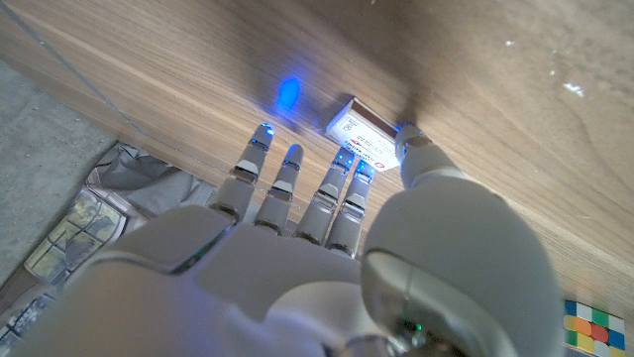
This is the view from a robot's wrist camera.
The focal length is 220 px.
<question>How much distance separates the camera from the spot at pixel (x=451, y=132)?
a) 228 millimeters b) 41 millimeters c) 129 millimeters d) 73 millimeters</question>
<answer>c</answer>
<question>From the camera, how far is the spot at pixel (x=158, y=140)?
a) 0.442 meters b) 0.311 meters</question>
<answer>a</answer>
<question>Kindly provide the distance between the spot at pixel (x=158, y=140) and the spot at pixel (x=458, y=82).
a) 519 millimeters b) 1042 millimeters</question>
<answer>a</answer>
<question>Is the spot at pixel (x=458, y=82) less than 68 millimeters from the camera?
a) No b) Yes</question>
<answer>a</answer>
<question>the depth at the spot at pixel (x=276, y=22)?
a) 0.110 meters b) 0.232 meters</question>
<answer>a</answer>
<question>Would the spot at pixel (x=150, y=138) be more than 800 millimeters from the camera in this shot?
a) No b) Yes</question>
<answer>a</answer>
